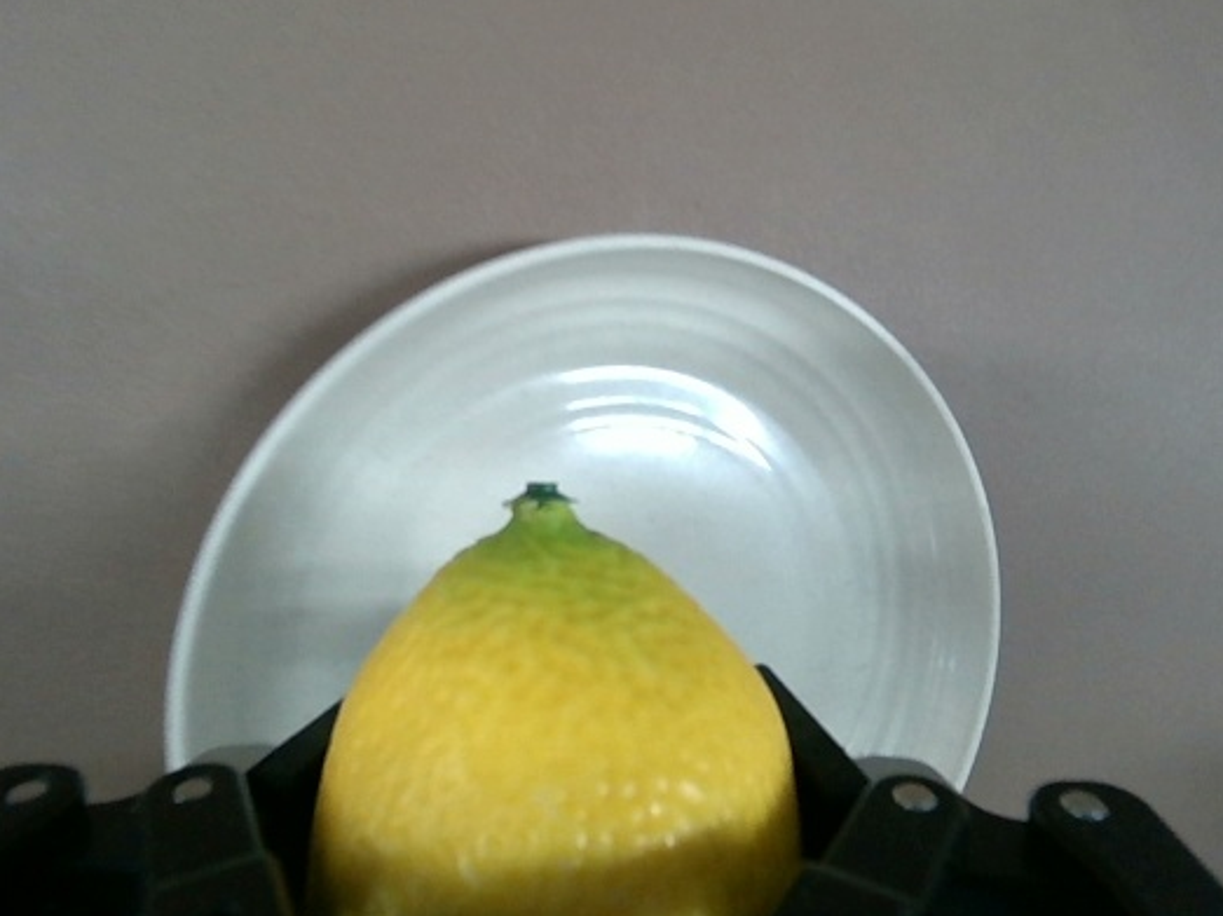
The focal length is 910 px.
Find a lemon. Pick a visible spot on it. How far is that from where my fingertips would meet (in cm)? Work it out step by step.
Where the fingertips would meet: at (582, 716), depth ≈ 16.4 cm
Lemon: at (556, 750), depth ≈ 10.0 cm
Ahead = object depth - fingertip depth = 10.0 - 16.4 = -6.4 cm
Right of the fingertips ≈ 0.1 cm
Down from the fingertips ≈ -2.0 cm
Distance = √(ahead² + right² + down²) = √((-6.4)² + 0.1² + (-2.0)²) = 6.7 cm
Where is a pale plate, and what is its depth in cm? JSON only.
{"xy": [729, 420], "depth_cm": 22.0}
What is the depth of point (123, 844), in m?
0.099
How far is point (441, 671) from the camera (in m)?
0.110
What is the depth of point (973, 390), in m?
0.262
